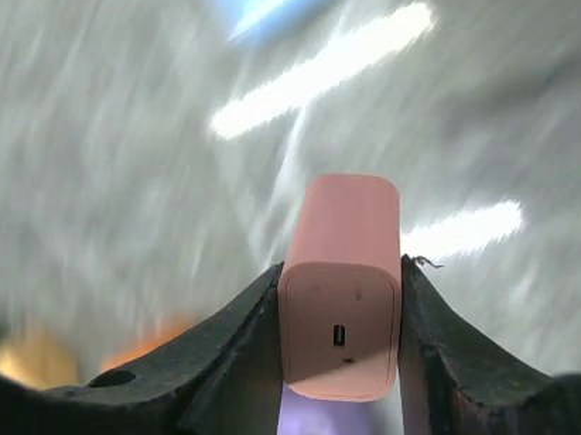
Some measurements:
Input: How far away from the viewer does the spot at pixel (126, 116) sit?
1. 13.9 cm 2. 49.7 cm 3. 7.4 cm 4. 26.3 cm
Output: 4
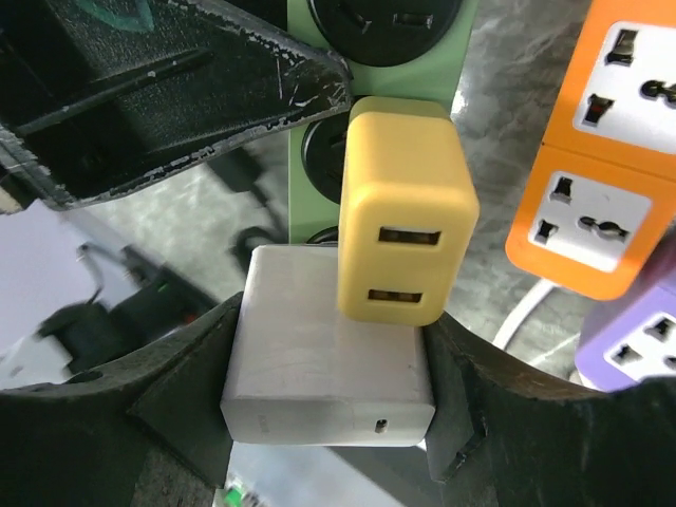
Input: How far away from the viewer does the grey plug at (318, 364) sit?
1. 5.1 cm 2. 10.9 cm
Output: 2
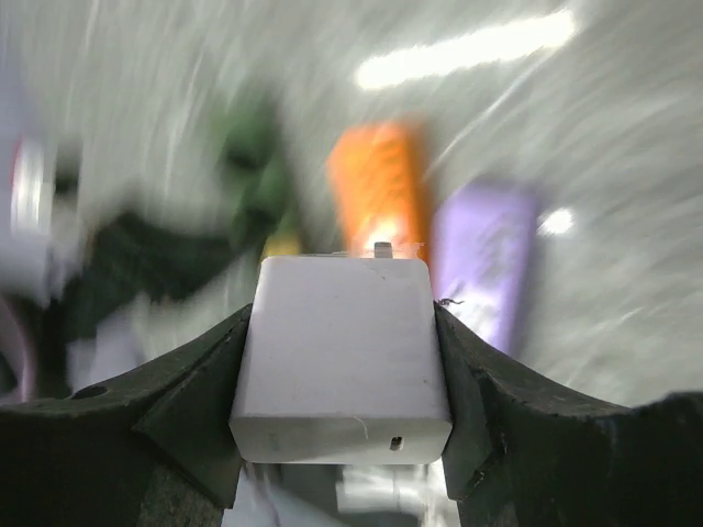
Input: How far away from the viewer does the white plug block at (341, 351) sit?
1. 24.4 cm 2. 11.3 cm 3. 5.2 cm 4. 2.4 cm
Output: 2
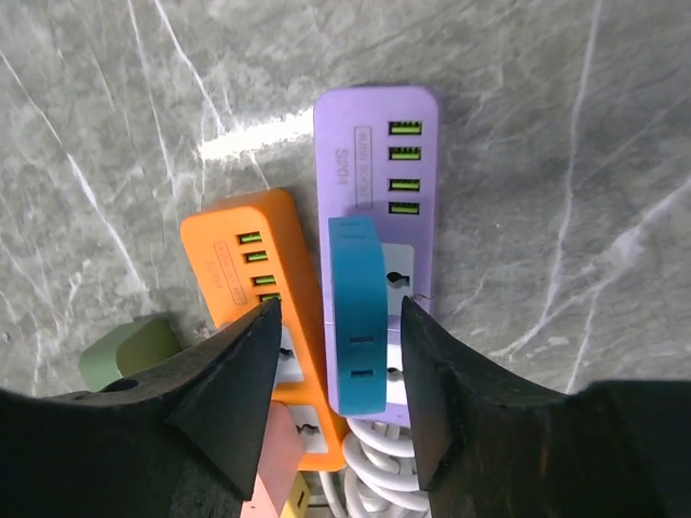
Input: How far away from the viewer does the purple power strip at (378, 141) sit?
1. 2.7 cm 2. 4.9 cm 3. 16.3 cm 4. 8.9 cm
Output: 3
